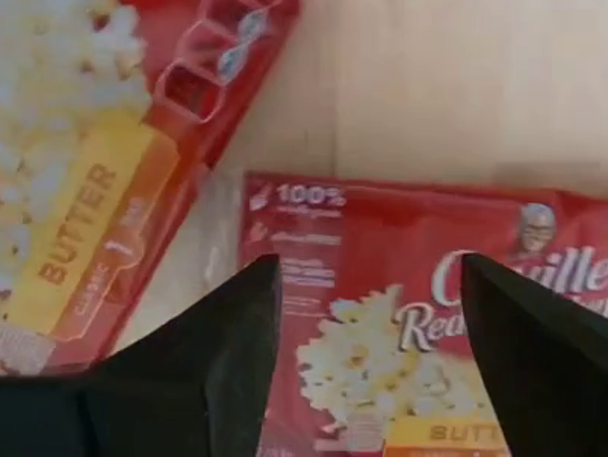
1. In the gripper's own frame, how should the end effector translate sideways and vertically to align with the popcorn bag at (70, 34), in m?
Go 0.06 m to the left and 0.05 m up.
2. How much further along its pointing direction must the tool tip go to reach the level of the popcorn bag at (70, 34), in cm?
Approximately 1 cm.
